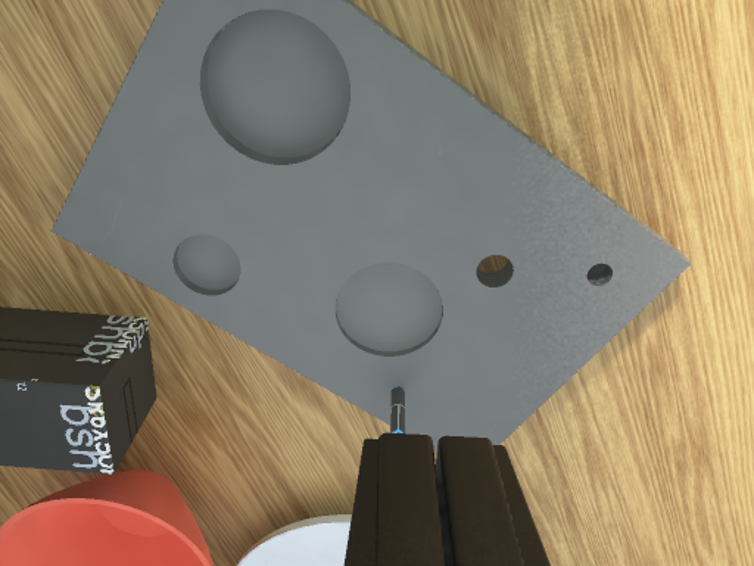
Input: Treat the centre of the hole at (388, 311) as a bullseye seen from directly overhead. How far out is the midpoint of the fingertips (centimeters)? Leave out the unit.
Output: 6.2
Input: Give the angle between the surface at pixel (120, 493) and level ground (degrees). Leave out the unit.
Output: 63
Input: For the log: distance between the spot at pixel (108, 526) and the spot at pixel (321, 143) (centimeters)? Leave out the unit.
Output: 23.9
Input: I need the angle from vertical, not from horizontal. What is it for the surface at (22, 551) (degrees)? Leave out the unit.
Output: 28
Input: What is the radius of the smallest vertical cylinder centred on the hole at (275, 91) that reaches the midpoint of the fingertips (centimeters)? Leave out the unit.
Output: 5.7
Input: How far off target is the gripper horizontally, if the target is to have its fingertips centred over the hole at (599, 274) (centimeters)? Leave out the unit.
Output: 8.6
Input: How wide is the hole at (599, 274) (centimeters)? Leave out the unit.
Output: 1.0
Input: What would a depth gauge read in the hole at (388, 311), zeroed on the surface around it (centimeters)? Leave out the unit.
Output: 0.4
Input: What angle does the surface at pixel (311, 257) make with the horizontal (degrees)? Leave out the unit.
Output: 0
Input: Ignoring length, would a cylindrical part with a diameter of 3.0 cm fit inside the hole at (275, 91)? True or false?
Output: True.
